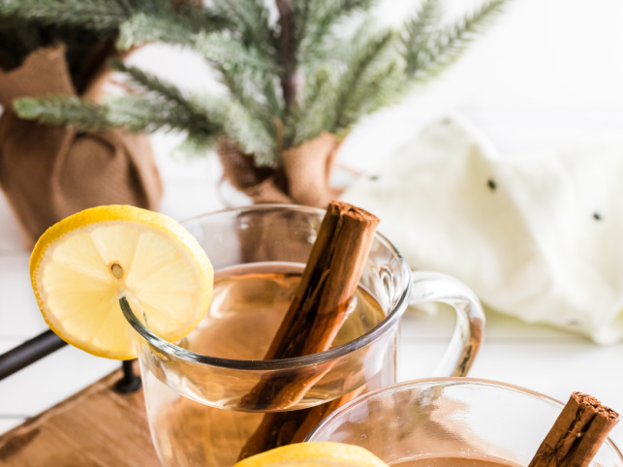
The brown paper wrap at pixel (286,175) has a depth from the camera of 74.5 cm.
